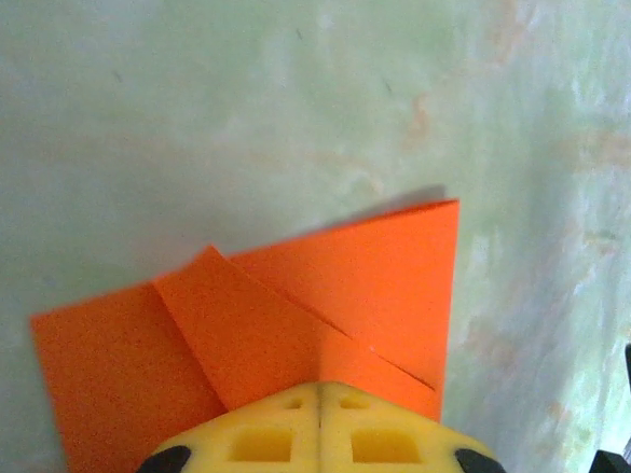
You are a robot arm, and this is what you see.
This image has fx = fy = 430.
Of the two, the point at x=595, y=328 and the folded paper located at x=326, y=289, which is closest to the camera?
the folded paper located at x=326, y=289
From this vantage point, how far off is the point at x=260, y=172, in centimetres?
~7.4 centimetres
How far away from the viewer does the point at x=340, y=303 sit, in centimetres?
~9.3 centimetres
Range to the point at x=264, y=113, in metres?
~0.073 metres
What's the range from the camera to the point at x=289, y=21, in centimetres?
~7.3 centimetres
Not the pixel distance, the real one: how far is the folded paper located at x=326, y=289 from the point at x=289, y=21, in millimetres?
~51 millimetres
